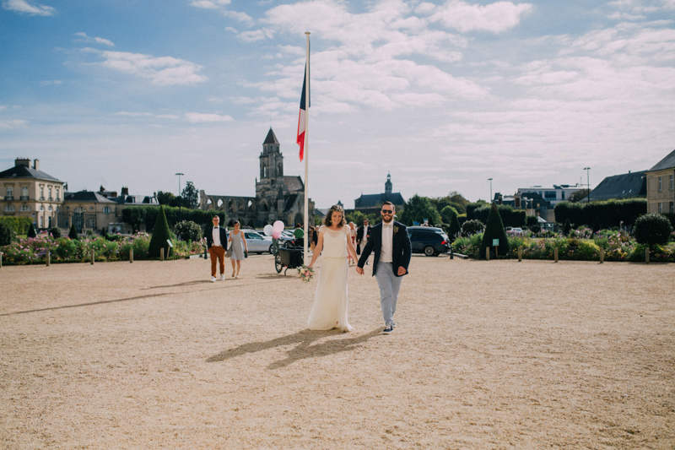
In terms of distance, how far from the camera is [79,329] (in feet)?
21.7

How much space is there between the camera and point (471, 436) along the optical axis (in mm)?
3174

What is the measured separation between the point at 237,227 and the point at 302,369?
9.25 m

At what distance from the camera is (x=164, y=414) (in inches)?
141

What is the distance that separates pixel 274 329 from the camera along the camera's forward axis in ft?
21.5

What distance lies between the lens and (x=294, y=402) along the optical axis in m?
3.82

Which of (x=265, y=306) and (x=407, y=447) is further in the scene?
(x=265, y=306)

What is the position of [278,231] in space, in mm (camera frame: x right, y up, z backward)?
(-2158, -245, -16531)

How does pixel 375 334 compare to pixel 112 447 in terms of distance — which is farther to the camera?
pixel 375 334

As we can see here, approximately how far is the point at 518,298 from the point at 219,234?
294 inches

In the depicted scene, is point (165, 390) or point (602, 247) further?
point (602, 247)

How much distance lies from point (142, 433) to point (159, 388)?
91cm

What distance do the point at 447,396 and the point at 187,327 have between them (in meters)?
4.22

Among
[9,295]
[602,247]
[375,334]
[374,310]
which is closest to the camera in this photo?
[375,334]

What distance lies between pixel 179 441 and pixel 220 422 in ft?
1.19

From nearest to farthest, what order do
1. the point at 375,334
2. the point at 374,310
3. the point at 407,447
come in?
the point at 407,447
the point at 375,334
the point at 374,310

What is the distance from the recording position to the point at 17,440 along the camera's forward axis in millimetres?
3197

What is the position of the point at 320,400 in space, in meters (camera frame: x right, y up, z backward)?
(-0.15, -1.49, -3.86)

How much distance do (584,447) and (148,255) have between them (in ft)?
69.5

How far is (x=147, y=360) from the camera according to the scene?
506 cm

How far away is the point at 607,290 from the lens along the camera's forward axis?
10.3m

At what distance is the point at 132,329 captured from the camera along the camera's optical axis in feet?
21.6

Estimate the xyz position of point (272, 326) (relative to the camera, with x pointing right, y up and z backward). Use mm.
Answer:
(-962, -1509, -6789)
